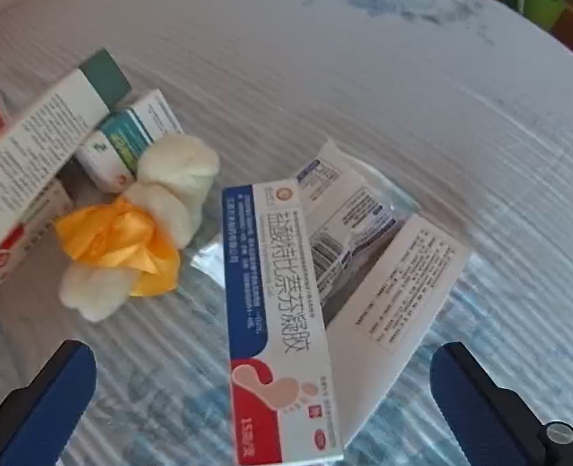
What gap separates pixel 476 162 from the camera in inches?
10.96

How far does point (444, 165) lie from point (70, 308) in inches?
10.14

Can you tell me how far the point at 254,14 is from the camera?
36.8cm

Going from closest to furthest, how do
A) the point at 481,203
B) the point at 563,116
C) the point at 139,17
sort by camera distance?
the point at 481,203, the point at 563,116, the point at 139,17

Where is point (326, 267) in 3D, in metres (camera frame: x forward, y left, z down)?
(0.207, -0.020, 0.017)

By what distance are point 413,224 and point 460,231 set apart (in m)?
0.048

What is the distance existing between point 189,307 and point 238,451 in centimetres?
9.3

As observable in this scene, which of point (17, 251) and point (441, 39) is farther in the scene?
point (441, 39)

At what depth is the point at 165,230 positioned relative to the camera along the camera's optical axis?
0.196 metres

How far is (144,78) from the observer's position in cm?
30.7

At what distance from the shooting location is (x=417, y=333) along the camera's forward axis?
0.188m

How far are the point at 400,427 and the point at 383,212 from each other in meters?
0.117

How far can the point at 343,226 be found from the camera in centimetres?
22.0

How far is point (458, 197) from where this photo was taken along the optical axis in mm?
260

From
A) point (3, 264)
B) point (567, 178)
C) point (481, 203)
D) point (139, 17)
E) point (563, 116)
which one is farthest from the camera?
point (139, 17)

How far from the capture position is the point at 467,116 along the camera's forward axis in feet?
1.000

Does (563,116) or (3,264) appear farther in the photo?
(563,116)

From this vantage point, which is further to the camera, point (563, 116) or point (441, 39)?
point (441, 39)

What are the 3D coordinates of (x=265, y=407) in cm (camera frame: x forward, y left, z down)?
(14.6, 0.7, 6.5)

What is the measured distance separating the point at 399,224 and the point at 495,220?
81mm

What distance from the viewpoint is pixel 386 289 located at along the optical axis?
19.9 cm

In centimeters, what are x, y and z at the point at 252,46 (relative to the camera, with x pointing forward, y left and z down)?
(33.6, 2.8, -16.4)

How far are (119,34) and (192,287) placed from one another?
0.919ft
